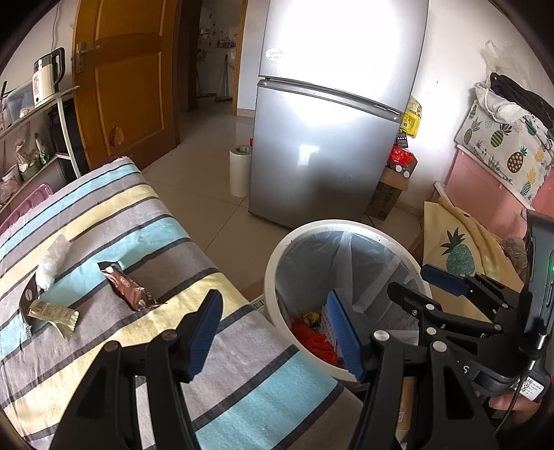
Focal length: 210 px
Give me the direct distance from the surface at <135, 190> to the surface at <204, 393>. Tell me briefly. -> Estimated: 0.284 m.
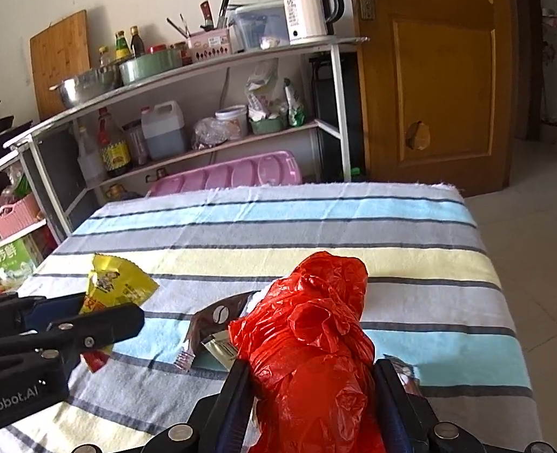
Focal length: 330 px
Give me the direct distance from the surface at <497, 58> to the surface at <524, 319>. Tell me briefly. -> Estimated: 1.100 m.
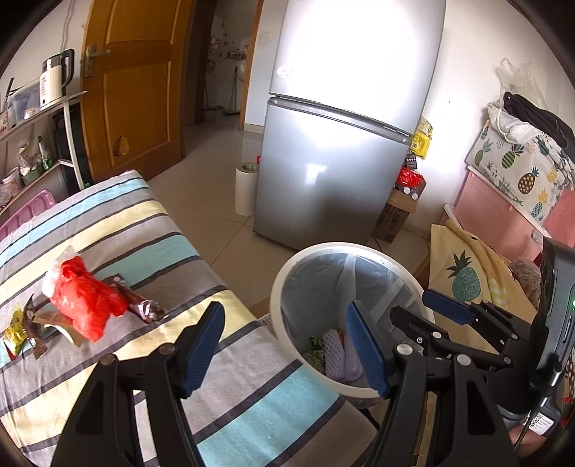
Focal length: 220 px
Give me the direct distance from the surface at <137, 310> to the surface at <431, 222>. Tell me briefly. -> Estimated: 1.499 m.
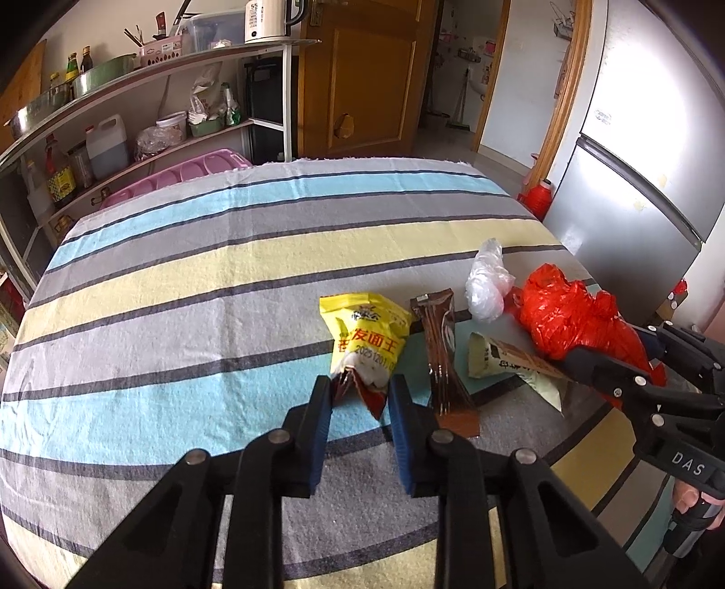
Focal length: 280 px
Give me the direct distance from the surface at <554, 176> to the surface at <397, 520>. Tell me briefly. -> Estimated: 1.379 m.
